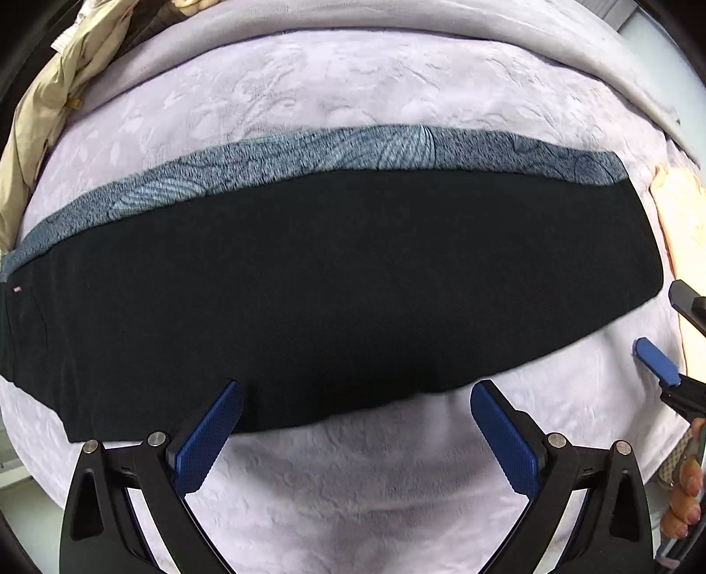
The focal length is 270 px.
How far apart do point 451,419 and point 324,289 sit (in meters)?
0.105

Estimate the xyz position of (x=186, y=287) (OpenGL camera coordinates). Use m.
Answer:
(-0.097, 0.000, -0.138)

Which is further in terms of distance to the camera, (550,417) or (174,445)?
(550,417)

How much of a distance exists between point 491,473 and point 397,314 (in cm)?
12.8

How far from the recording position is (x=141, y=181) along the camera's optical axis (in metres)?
0.143

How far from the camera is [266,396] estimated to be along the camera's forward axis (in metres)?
0.132

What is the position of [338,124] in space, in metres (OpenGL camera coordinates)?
(-0.010, 0.113, -0.165)

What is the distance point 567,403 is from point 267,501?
21.8cm

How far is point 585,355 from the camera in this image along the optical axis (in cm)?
14.1

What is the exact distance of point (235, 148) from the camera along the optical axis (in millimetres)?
154

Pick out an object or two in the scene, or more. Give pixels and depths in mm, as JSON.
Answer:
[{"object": "blue patterned strip", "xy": [308, 152], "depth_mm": 155}, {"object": "lavender plush bed cover", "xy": [353, 88], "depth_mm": 165}]

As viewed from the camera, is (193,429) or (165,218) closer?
(193,429)

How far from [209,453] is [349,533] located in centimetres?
13.0

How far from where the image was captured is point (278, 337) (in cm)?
13.7

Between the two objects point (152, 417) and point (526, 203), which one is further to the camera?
point (526, 203)

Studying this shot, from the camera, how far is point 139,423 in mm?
124

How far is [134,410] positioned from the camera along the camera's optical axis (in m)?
0.126

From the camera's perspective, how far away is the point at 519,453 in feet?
0.201
